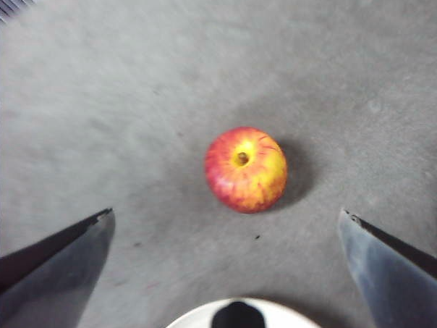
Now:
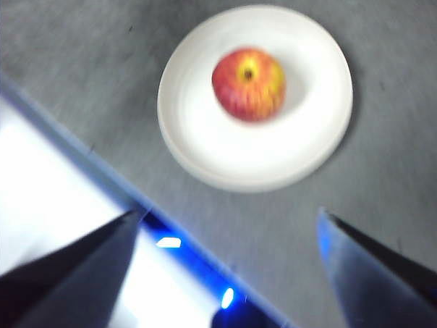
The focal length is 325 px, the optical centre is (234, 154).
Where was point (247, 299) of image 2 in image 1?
out of view
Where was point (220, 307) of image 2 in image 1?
out of view
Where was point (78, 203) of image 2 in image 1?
out of view
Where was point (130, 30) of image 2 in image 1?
[136, 248]
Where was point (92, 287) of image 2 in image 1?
on the gripper
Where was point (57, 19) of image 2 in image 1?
[68, 202]
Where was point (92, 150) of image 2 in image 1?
out of view
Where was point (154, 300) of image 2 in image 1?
out of view
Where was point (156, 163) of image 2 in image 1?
out of view
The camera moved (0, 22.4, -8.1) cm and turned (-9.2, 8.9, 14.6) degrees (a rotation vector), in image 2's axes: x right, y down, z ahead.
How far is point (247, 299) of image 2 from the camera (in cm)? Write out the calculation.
Match in image 1: out of view, so can't triangulate
Depth ≈ 32.5 cm
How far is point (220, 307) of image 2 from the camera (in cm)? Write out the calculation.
Match in image 1: out of view, so can't triangulate
Depth ≈ 32.8 cm
